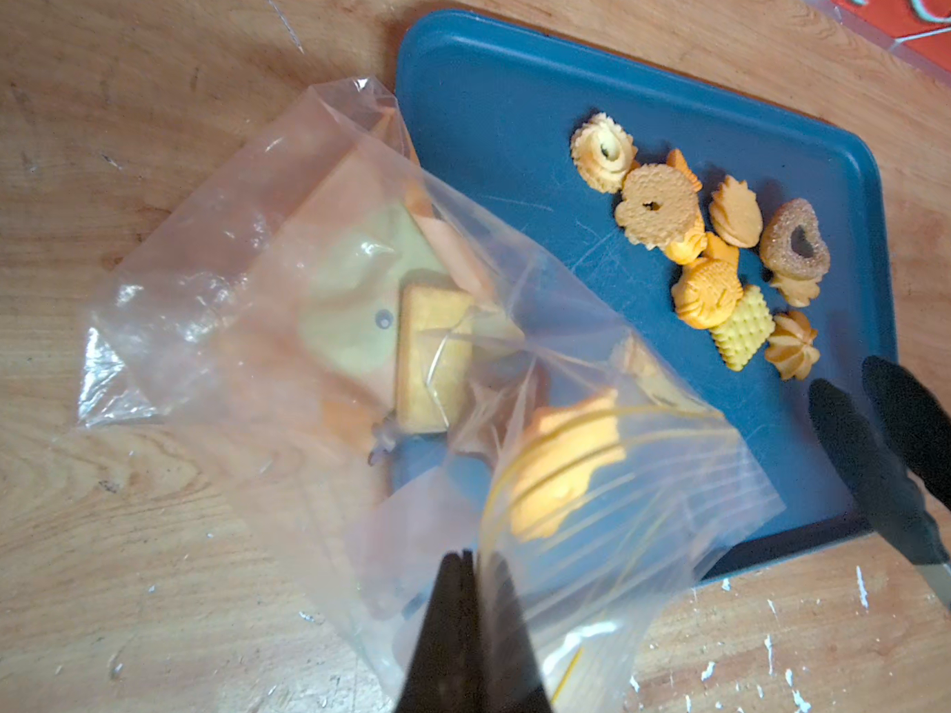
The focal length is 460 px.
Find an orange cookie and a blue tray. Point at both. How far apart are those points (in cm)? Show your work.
Orange cookie: at (658, 214), depth ≈ 24.5 cm
Blue tray: at (501, 88), depth ≈ 23.7 cm
Difference in the image plane ≈ 10.2 cm
Depth difference = 24.5 - 23.7 = 0.8 cm
Straight-line distance = sqrt(difference in the image plane^2 + depth difference^2) = sqrt(10.2^2 + 0.8^2) = 10.2 cm
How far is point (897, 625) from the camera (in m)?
0.34
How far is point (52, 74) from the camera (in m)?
0.16
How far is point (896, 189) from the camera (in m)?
0.40
